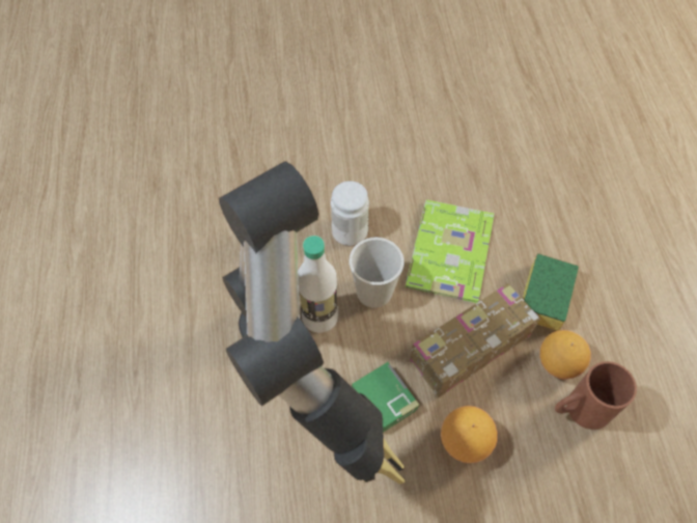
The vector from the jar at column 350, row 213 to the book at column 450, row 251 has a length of 0.20 metres.
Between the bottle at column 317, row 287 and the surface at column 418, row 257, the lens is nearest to the bottle at column 317, row 287.
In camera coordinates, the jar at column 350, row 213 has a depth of 1.15 metres.
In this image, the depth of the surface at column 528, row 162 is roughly 1.33 metres.
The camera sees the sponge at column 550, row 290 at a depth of 1.15 metres.
